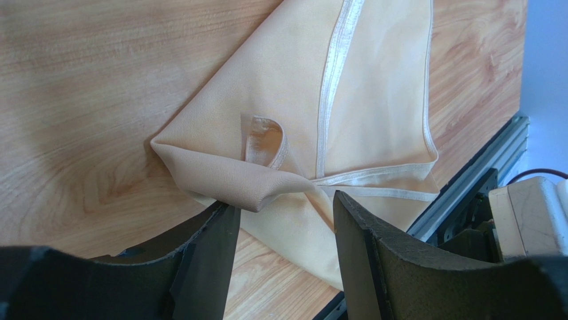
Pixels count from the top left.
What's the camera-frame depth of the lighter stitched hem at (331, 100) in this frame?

It's 21.1 cm away.

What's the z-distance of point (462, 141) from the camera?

I'd estimate 38.9 cm.

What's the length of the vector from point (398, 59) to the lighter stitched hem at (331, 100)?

My estimate is 9.7 cm.

